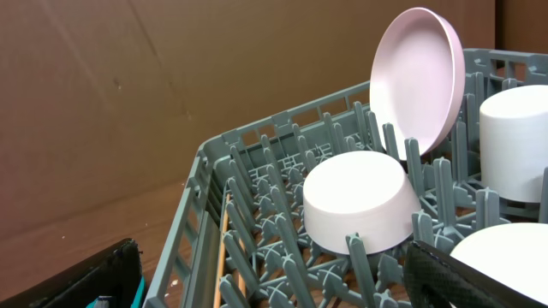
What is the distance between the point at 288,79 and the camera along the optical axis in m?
0.574

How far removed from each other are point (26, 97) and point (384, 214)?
685 mm

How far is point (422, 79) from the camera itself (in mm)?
353

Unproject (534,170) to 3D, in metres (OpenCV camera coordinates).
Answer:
(0.229, 0.016, 0.240)

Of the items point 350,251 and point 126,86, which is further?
point 126,86

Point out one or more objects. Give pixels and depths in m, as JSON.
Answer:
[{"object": "pink plate", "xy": [420, 77], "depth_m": 0.354}, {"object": "bowl", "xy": [360, 201], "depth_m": 0.243}]

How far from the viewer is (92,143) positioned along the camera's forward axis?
602 mm

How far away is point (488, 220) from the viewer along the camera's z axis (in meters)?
0.215

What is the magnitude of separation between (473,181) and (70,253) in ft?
2.188

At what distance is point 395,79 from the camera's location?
1.312ft

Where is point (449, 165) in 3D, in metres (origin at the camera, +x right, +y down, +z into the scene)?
(0.161, 0.011, 0.250)

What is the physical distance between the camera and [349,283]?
0.899ft

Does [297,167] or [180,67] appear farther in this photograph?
[180,67]

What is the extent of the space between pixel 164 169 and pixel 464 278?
2.117 feet

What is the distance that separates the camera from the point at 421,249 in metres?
0.085

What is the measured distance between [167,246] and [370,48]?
51.4 centimetres

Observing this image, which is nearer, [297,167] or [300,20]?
[297,167]

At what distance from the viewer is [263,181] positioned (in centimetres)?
45.2
